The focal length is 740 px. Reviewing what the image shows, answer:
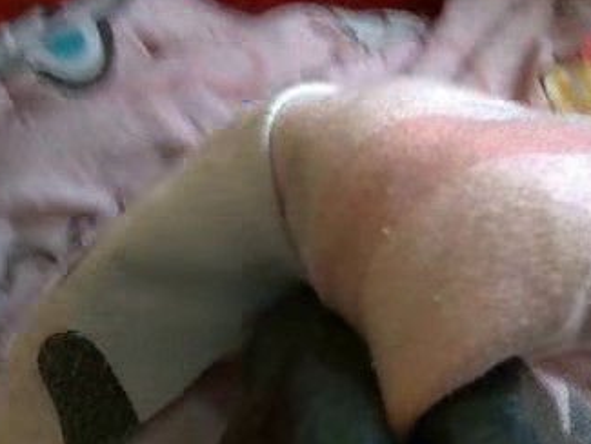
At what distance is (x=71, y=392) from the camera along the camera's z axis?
0.105 metres

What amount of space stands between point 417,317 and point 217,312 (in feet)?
0.151

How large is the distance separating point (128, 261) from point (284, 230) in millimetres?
24

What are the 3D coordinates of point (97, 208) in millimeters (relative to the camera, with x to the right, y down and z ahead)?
(-112, -7, 422)

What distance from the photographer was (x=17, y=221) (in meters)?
0.417

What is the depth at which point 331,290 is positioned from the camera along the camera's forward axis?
70mm

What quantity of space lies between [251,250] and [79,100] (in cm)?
38.1

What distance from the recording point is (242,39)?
1.666 feet

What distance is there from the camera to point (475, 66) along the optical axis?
565 millimetres

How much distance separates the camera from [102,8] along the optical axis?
0.489 m

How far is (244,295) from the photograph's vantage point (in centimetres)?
9.9

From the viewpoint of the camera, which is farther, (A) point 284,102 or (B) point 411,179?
(A) point 284,102

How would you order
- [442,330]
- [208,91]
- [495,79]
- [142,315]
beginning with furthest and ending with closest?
[495,79], [208,91], [142,315], [442,330]

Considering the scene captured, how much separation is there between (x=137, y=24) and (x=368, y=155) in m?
0.451

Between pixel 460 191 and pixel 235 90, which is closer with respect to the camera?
pixel 460 191

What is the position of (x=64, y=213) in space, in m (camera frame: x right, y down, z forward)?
(-0.129, -0.003, 0.420)

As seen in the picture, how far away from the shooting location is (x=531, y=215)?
6.0 centimetres
